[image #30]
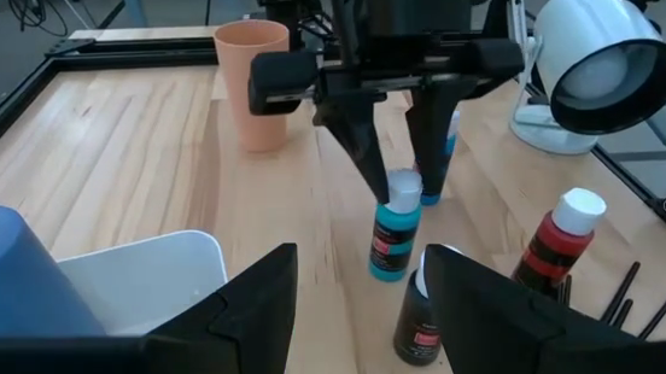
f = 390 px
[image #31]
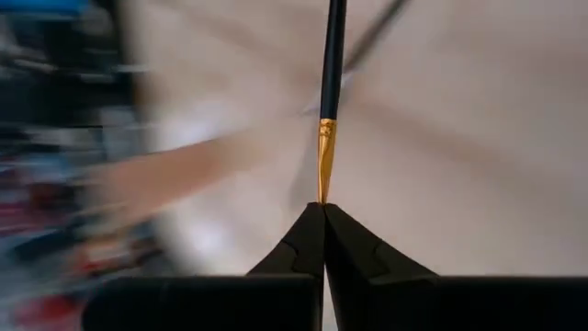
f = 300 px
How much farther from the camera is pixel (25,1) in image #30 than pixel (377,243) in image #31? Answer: 2692 millimeters
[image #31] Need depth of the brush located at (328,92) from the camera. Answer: 118 millimeters
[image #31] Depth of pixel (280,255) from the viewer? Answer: 68 millimeters
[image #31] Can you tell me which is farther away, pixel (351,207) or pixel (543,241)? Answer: pixel (351,207)
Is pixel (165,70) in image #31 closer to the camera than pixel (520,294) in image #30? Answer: no
